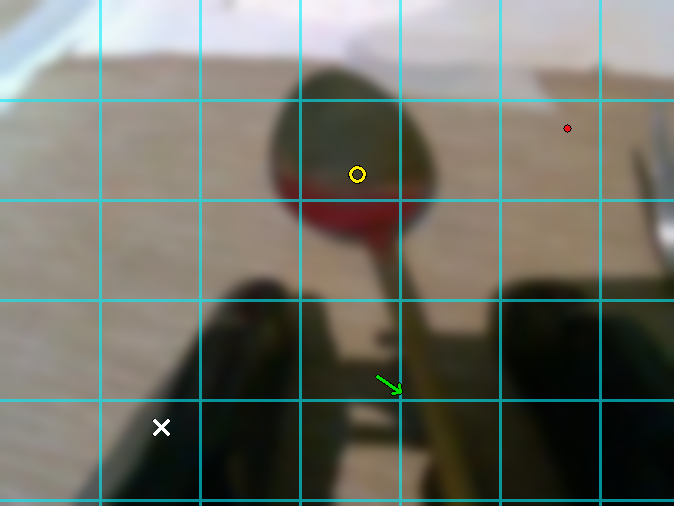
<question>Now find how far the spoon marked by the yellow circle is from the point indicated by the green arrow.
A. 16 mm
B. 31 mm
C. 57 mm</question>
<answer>C. 57 mm</answer>
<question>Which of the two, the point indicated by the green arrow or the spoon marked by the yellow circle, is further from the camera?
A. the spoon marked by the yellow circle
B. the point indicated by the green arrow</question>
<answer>A. the spoon marked by the yellow circle</answer>
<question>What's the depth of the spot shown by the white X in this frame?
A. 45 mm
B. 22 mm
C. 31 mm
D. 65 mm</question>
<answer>D. 65 mm</answer>
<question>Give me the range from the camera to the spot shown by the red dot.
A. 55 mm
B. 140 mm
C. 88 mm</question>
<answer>B. 140 mm</answer>
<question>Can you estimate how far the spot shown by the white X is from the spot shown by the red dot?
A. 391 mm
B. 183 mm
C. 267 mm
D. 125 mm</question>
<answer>D. 125 mm</answer>
